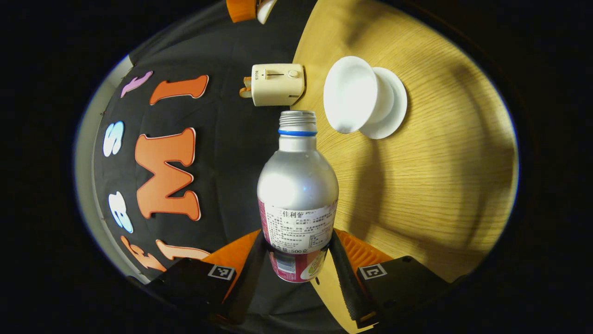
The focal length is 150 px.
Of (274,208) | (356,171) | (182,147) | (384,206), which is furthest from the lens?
(182,147)

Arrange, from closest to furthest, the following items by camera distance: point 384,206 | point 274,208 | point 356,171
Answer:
point 274,208 < point 384,206 < point 356,171

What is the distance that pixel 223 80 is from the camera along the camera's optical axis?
0.412 metres

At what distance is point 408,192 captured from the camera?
0.122 meters

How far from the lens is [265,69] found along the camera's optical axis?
300 millimetres

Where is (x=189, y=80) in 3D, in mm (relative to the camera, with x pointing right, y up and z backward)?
(-420, 401, -361)

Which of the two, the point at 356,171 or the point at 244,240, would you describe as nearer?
the point at 244,240

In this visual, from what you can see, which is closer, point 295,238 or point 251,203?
point 295,238

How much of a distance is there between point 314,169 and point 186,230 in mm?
569

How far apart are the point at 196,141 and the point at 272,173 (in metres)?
0.500

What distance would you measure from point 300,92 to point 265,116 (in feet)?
0.680

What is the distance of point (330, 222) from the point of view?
104mm

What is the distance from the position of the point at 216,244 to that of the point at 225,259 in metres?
0.478

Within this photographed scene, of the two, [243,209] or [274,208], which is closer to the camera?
[274,208]

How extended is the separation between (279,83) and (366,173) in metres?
0.330

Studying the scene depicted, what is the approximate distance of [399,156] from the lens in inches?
5.23

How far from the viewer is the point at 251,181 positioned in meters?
0.487

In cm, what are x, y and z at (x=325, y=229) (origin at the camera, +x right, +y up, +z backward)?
(2.3, -5.1, -10.2)

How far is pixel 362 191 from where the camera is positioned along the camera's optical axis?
0.672 feet

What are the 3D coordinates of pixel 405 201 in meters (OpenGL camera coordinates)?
(0.119, -0.038, -0.125)

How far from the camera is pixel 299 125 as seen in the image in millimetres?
92

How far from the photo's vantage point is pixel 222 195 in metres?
0.454

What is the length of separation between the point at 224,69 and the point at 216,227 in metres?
0.663
